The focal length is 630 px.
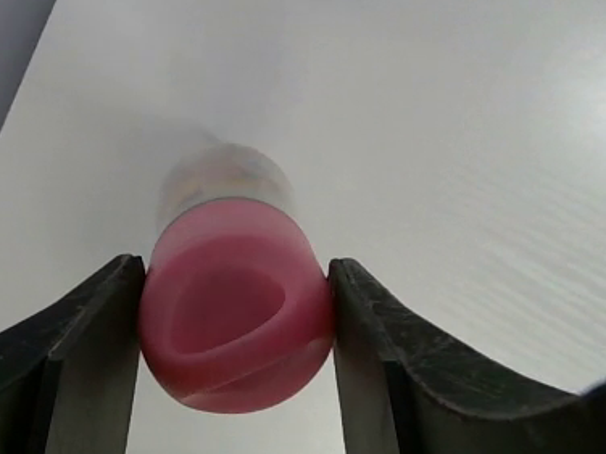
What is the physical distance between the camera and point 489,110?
0.270 meters

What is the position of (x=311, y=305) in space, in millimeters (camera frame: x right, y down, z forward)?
(2, 16, 129)

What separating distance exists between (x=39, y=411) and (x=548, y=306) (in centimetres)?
24.5

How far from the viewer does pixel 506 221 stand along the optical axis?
0.276m

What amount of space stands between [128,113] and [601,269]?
0.224 meters

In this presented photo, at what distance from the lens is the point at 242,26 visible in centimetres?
28.2

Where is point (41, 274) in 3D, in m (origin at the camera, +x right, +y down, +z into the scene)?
(-0.137, 0.025, 0.323)

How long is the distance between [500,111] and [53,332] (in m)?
0.222

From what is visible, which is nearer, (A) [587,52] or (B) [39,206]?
(A) [587,52]

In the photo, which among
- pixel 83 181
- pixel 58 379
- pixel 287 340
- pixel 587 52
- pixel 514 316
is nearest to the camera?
pixel 58 379

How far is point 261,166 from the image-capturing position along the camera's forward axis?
0.953 ft

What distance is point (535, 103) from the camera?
0.874 ft

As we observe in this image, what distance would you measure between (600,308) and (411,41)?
139mm

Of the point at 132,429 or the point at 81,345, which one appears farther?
the point at 132,429

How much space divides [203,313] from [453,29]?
0.192 m

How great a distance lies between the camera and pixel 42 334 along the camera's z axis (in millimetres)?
94

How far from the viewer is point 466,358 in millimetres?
88

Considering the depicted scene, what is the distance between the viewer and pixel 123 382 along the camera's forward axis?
12.0 cm

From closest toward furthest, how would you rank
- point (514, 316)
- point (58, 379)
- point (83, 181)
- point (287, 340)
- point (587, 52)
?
1. point (58, 379)
2. point (287, 340)
3. point (587, 52)
4. point (514, 316)
5. point (83, 181)

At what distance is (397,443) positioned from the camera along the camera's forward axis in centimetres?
7.5

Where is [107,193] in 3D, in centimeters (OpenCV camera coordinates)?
(-9.8, -1.6, 30.8)

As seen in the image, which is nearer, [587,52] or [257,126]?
[587,52]

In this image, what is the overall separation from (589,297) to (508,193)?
55mm
